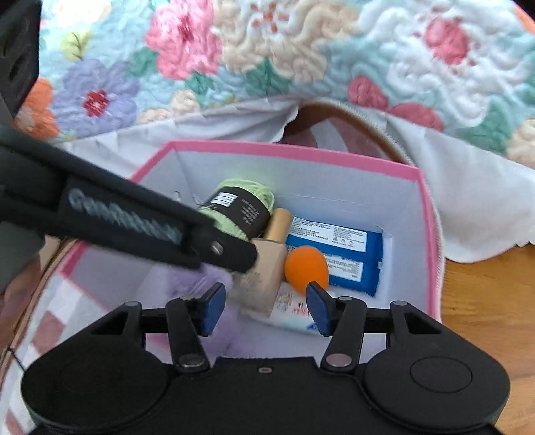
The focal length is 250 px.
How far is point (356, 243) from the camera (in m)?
0.263
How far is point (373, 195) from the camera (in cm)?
24.0
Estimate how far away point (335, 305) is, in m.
0.099
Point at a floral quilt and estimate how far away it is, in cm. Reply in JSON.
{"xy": [435, 68], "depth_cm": 13.6}
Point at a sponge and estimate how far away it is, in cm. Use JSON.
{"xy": [305, 265], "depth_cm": 21.4}
